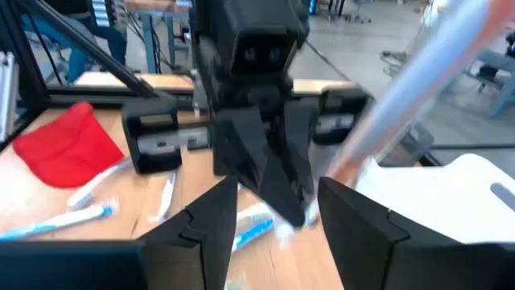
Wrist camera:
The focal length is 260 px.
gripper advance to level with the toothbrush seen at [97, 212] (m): 0.18
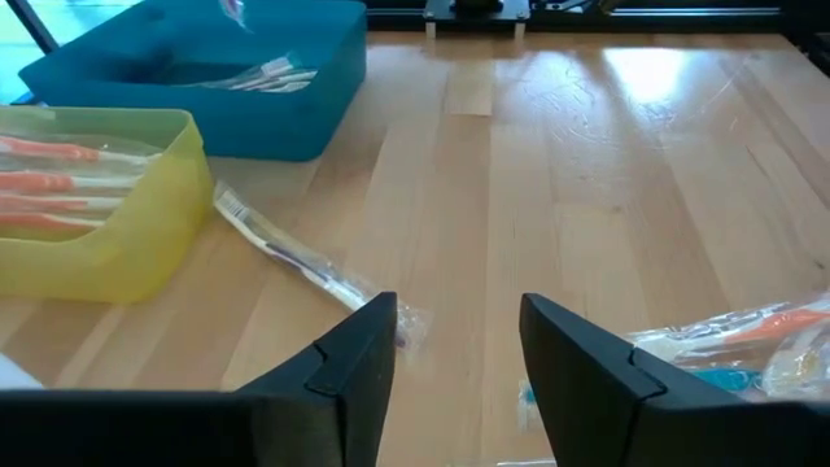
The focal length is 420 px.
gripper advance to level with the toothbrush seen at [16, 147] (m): 0.19
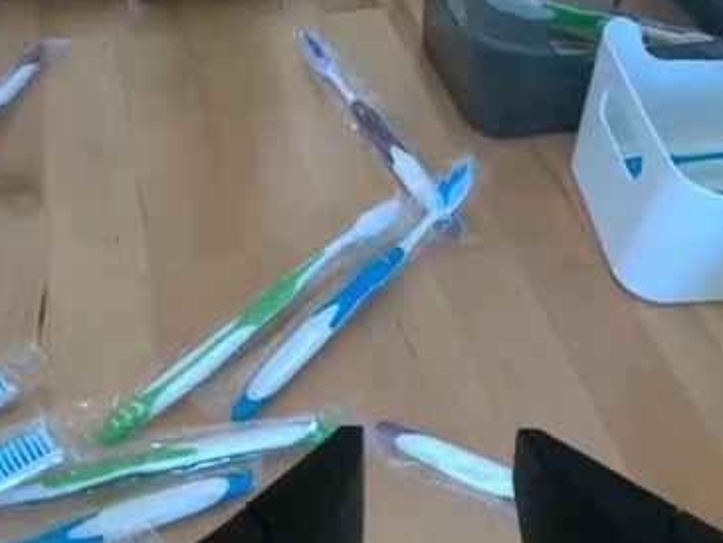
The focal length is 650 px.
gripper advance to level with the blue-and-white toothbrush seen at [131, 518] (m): 0.11
